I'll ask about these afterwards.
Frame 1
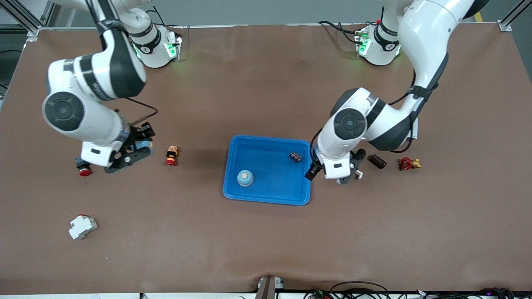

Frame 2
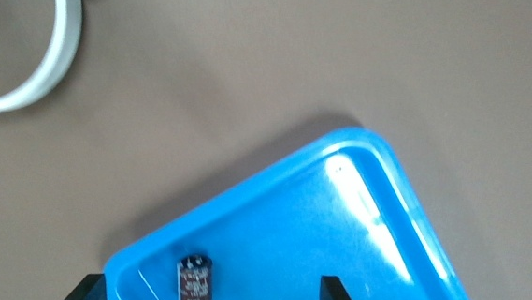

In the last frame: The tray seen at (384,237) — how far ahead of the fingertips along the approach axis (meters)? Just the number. 0.150
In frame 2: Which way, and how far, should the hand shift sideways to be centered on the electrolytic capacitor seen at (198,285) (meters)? left: 0.020
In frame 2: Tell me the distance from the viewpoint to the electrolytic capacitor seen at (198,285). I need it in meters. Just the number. 0.298
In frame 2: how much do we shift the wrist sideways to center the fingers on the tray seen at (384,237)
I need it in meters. right: 0.139
